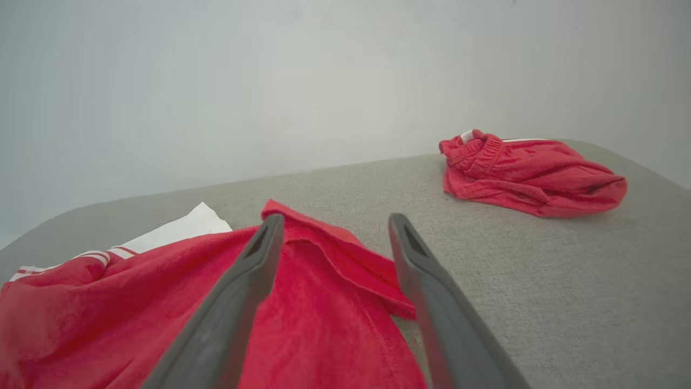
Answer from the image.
What's the distance to the spot at (96,367) from the camera position?
a) 17.6 cm
b) 63.7 cm
c) 9.2 cm
d) 33.5 cm
a
Where along the depth axis is the spot at (606,284), counting from the camera?
a) 17.5 cm
b) 12.5 cm
a
the spot at (243,17) further than 30 cm from cam
a) No
b) Yes
b
Give the depth of the spot at (544,357) relative to the camera.
a) 30.0 cm
b) 14.6 cm
b
Which lies at the greater depth: the spot at (363,300) or the spot at (290,284)?
a) the spot at (290,284)
b) the spot at (363,300)
a
The spot at (52,161) — depth?
a) 17.2 cm
b) 32.7 cm
c) 62.2 cm
c
